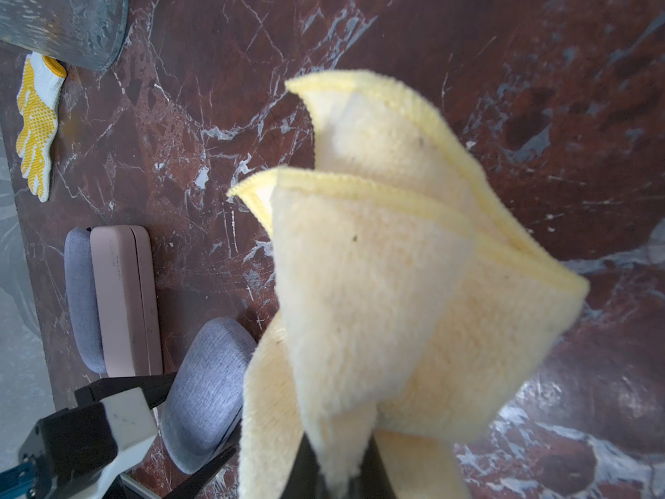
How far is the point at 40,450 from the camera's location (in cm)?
13.9

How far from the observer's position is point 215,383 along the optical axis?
0.212 meters

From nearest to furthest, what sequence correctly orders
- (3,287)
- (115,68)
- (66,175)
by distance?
(115,68) < (66,175) < (3,287)

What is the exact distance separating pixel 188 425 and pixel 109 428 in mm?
93

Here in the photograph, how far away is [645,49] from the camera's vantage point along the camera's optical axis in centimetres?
10.5

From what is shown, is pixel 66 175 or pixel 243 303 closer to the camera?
pixel 243 303

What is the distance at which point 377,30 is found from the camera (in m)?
0.154

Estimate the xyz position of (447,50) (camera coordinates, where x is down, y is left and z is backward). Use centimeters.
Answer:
(-9.2, -5.7, -13.8)

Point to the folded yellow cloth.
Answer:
(377, 302)

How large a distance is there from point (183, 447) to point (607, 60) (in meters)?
0.345

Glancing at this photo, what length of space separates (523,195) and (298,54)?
154 millimetres

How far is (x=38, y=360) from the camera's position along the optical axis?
0.569 metres

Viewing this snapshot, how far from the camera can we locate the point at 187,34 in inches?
9.20

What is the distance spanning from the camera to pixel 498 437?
0.145 meters

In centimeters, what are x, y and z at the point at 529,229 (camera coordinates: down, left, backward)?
(-0.9, -9.2, -12.9)

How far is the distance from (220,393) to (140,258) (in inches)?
6.48

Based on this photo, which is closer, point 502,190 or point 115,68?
point 502,190

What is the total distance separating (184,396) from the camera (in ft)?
0.744
